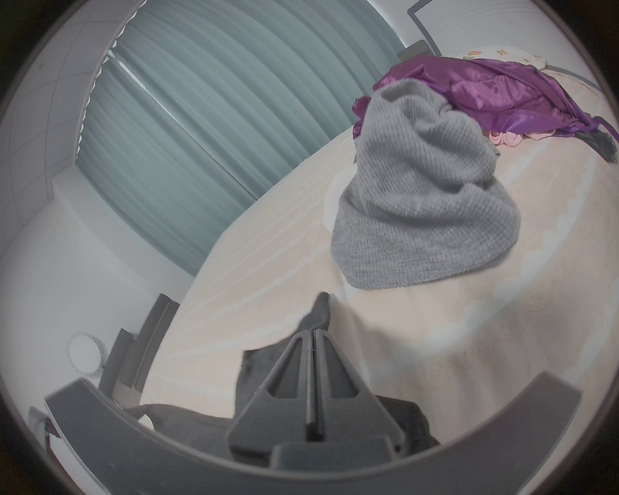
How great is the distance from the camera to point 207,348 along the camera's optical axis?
26.7 cm

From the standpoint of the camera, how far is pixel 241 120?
99.3 cm

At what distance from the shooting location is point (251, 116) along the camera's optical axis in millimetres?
981

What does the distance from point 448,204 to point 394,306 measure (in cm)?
8.3

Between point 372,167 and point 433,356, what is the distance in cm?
13.3

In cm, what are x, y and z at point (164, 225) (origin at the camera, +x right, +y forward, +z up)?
(-170.9, 157.4, 24.8)

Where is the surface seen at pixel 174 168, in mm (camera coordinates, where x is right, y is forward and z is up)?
(-1242, 1193, 721)

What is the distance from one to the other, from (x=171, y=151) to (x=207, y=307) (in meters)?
1.533

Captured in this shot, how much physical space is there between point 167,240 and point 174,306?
0.845 m

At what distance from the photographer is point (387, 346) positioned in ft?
0.332

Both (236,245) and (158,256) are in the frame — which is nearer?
(236,245)

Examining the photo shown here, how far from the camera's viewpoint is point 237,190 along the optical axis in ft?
4.491

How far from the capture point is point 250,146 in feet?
3.696

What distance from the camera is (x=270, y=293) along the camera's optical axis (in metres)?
0.248

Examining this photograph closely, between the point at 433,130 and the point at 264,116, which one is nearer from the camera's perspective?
the point at 433,130

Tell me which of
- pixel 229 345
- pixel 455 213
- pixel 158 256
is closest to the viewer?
pixel 455 213

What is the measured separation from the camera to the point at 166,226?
1.592m

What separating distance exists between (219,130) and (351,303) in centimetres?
148.7

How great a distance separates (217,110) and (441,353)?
1572 mm

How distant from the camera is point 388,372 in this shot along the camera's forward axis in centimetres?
8.9

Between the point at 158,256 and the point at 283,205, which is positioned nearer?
the point at 283,205

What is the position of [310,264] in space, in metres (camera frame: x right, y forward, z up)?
(0.002, 0.227, -0.024)

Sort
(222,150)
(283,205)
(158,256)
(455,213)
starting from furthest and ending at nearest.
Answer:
(158,256), (222,150), (283,205), (455,213)
